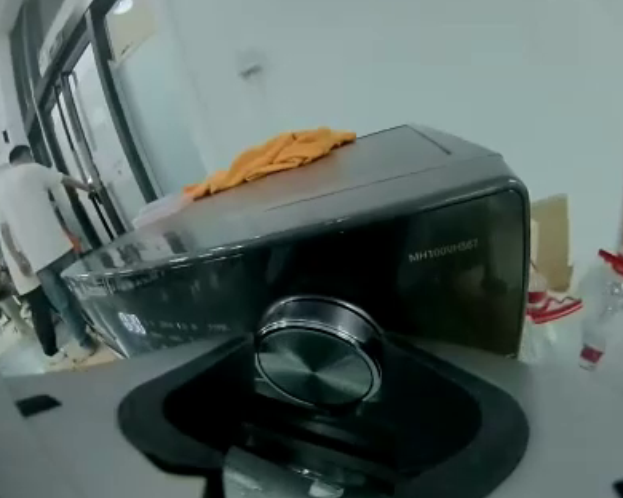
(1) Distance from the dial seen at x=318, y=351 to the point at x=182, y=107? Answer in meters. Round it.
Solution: Around 1.17 m
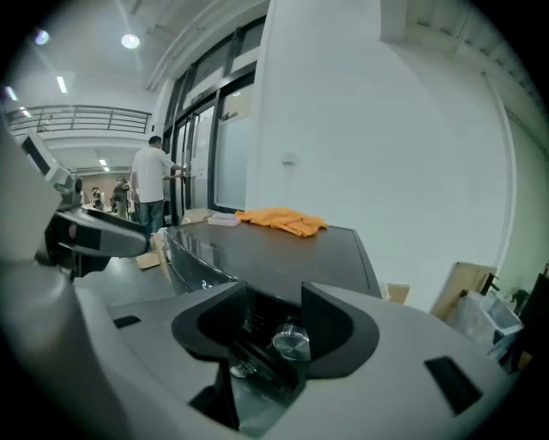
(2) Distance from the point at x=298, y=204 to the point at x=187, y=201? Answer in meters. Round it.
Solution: Around 2.28 m
